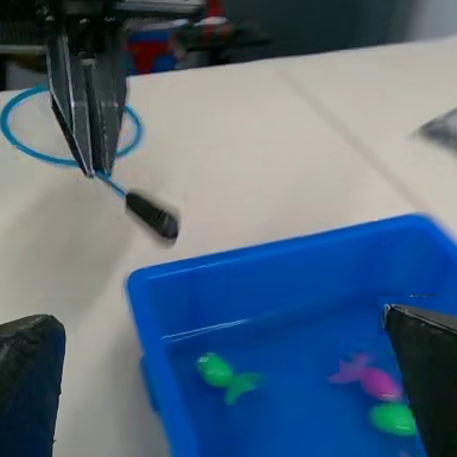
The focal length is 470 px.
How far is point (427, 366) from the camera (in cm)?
8.3
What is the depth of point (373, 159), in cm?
50.0
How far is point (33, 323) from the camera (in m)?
0.09
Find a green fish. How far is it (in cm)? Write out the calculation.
Pixel: (215, 369)
Opposite edges: (197, 367), (247, 391)
Size in pixels = √((247 − 197)² + (391 − 367)²) = 55 px
True size ≈ 3.3 cm
Distance from the camera = focal length × true size ÷ size in pixels = 470 × 3.3 ÷ 55 = 28.2 cm
